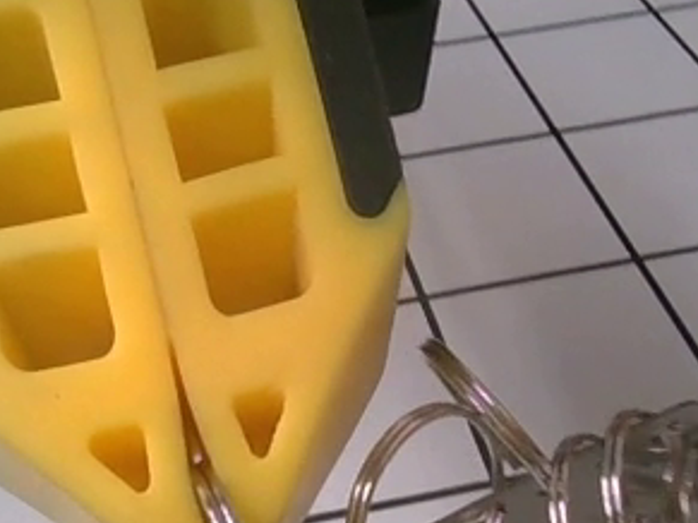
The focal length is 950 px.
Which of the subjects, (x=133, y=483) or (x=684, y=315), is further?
(x=684, y=315)

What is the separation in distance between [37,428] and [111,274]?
0.015 metres

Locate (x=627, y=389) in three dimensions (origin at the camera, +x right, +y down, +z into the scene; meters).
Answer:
(0.111, 0.052, 0.384)

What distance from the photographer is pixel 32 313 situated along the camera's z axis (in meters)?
0.088

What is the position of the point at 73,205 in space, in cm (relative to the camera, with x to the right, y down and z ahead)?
(-2.7, -0.5, 9.2)

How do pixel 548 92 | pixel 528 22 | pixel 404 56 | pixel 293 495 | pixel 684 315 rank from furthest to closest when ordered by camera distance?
1. pixel 528 22
2. pixel 548 92
3. pixel 684 315
4. pixel 404 56
5. pixel 293 495

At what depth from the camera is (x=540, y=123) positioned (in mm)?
517

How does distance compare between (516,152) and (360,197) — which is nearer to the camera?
(360,197)

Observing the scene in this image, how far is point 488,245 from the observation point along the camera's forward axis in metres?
0.448

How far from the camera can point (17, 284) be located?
85mm

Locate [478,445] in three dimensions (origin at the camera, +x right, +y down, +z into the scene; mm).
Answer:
(50, 71, 365)

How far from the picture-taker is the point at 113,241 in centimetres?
8.5

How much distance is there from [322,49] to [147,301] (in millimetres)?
30

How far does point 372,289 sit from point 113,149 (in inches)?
1.07

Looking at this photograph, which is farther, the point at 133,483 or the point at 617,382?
the point at 617,382

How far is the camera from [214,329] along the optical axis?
85 mm

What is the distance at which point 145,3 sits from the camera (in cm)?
9.2

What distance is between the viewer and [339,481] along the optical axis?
1.152 ft

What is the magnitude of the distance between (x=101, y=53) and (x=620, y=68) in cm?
50.2

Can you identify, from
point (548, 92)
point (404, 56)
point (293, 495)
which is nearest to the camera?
point (293, 495)

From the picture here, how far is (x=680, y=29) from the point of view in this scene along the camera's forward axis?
0.582 meters
